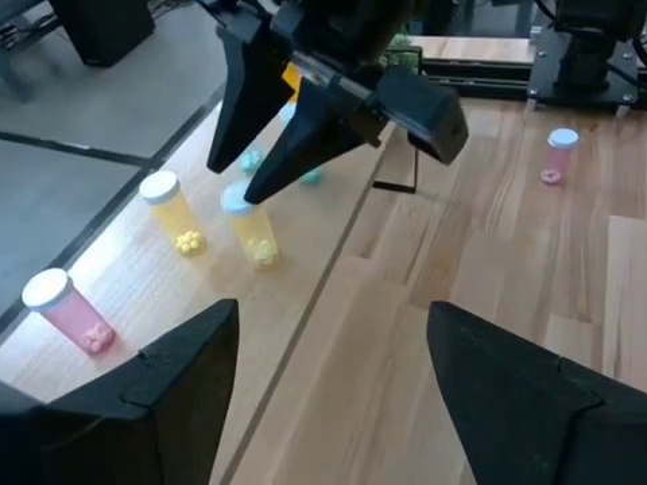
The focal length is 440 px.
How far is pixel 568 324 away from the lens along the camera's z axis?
1.327ft

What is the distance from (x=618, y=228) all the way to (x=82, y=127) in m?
2.710

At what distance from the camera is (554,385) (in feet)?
0.221

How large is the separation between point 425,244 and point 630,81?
1.159ft

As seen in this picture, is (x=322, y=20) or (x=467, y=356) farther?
(x=322, y=20)

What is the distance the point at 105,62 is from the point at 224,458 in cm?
340.4

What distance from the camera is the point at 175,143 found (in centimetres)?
220.1

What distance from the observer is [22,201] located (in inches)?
81.54

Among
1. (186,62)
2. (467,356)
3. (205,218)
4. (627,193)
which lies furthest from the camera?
(186,62)

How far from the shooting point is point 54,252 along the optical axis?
5.885 ft

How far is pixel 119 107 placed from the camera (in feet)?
8.417

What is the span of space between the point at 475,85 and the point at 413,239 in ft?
0.973

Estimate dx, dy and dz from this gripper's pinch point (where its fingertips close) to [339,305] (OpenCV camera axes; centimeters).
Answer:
(1.1, 4.5, 34.3)

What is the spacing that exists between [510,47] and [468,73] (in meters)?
0.112

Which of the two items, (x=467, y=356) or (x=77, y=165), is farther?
(x=77, y=165)

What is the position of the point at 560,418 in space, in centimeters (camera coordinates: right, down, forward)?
(3.4, 2.5, 6.4)

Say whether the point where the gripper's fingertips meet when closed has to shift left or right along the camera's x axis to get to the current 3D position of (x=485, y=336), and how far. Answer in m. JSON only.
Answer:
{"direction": "right", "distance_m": 0.027}

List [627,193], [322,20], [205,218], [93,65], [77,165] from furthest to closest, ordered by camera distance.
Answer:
[93,65] > [77,165] > [627,193] > [205,218] > [322,20]

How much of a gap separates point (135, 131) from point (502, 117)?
86.60 inches

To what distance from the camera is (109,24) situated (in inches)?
115.09

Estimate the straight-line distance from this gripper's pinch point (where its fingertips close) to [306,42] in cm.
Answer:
18.3

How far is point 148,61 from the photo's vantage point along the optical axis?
2933 mm

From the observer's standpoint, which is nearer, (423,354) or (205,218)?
(205,218)

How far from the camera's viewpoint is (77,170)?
2170 mm

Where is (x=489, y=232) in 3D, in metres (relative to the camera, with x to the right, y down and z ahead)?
(0.181, -0.011, 0.487)

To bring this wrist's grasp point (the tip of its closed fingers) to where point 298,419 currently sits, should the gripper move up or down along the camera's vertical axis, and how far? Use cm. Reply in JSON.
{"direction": "down", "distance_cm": 13.6}

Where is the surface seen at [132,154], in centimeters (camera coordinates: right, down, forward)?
(-98.9, -45.7, 220.8)
